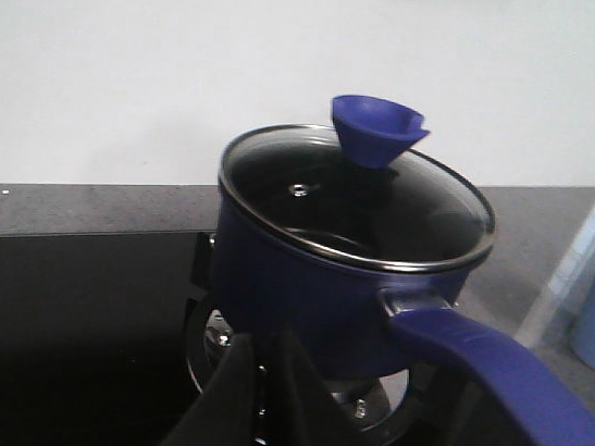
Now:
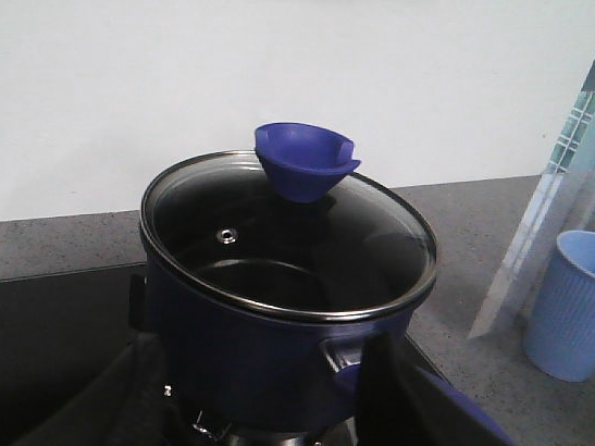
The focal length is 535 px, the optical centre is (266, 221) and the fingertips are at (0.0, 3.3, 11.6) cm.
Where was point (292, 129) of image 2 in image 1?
[366, 101]
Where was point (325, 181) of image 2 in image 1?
[394, 145]
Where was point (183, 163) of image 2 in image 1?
[259, 131]
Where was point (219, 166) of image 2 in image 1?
[291, 138]
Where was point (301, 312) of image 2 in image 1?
[362, 259]
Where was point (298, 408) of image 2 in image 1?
[350, 353]
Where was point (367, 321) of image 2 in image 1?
[422, 274]
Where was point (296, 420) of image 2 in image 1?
[349, 363]
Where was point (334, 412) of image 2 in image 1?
[383, 364]
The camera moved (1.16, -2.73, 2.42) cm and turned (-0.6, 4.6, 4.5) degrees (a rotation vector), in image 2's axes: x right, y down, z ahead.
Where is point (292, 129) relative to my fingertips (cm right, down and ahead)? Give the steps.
Same point in image 1: (366, 101)
Lens distortion: small
Corrected for the turn = (366, 101) rotated by (0.6, -4.6, -4.5) degrees = (313, 91)
Shift in y = 91 - 129 = -38 px
Pixels from centre = 91 - 221 = -130 px
Depth = (focal length · move down - pixels from centre · move ahead) / shift = (535 · (-2.73) - (-130) · 2.42) / (-38) = (-1460.55 - (-314.6)) / (-38) = -1145.95 / (-38) = 30.2 cm
Right of the camera = (x - centre x) · depth / focal length = (292 - 266) · 30.2 / 535 = 1.5 cm
Down from the camera = (y - centre y) · depth / focal length = (129 - 221) · 30.2 / 535 = -5.2 cm
Offset = (right, down, depth) - fingertips = (1.5, -5.2, 30.2) - (0.0, 3.3, 11.6) = (1.5, -8.5, 18.6) cm
Between the fingers? no
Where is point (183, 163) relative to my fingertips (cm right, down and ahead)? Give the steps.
Same point in image 1: (259, 131)
Lens distortion: small
Corrected for the turn = (259, 131) rotated by (0.6, -4.6, -4.5) degrees = (209, 127)
Shift in y = 127 - 163 = -36 px
Pixels from centre = 127 - 221 = -94 px
Depth = (focal length · move down - pixels from centre · move ahead) / shift = (535 · (-2.73) - (-94) · 2.42) / (-36) = (-1460.55 - (-227.48)) / (-36) = -1233.07 / (-36) = 34.3 cm
Right of the camera = (x - centre x) · depth / focal length = (183 - 266) · 34.3 / 535 = -5.3 cm
Down from the camera = (y - centre y) · depth / focal length = (163 - 221) · 34.3 / 535 = -3.7 cm
Offset = (right, down, depth) - fingertips = (-5.3, -3.7, 34.3) - (0.0, 3.3, 11.6) = (-5.3, -7.0, 22.7) cm
Between the fingers? no
